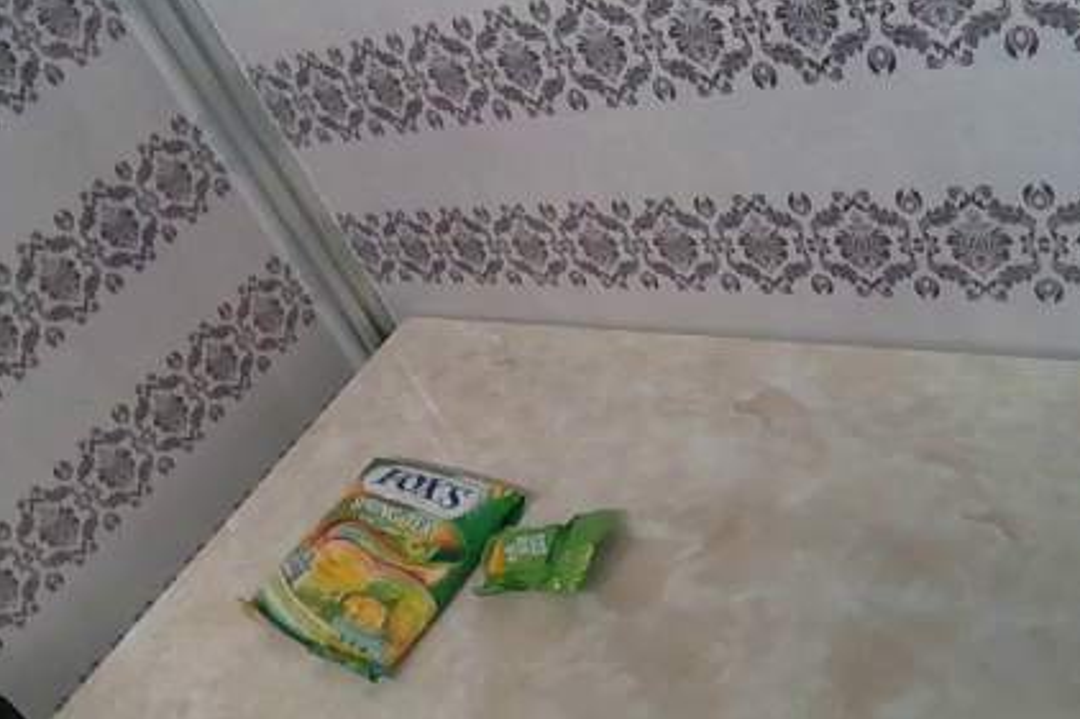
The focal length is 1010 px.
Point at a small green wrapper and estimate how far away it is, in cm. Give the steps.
Position in the image: (546, 553)
Edge pixels: (546, 524), (548, 591)
Size in the image = sqrt((548 - 546)^2 + (591 - 524)^2) = 67 px
Actual size ≈ 3.9 cm
Distance = focal length * actual size / size in the image = 1010 * 3.9 / 67 = 58.8 cm
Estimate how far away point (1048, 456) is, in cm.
48.1
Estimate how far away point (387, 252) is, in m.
0.819
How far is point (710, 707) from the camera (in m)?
0.467
